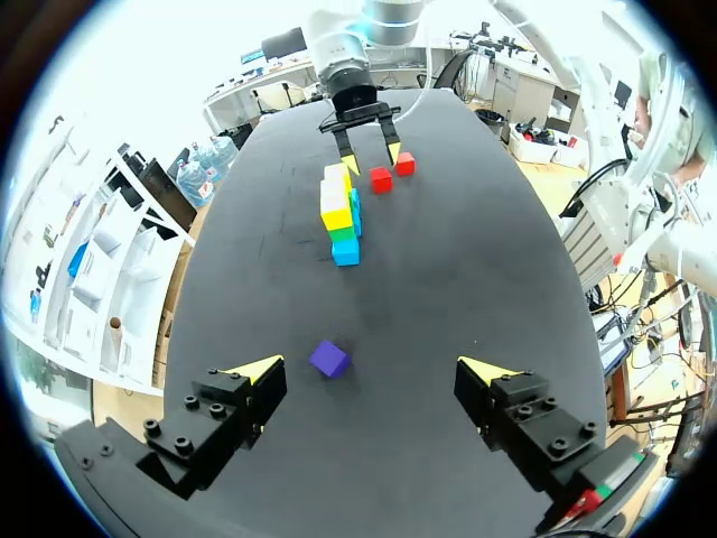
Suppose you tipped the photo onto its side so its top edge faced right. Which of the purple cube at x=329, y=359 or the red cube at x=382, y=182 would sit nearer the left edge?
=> the purple cube
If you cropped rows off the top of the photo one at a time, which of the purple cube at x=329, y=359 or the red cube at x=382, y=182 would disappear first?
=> the red cube
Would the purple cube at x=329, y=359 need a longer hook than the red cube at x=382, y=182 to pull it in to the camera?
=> no
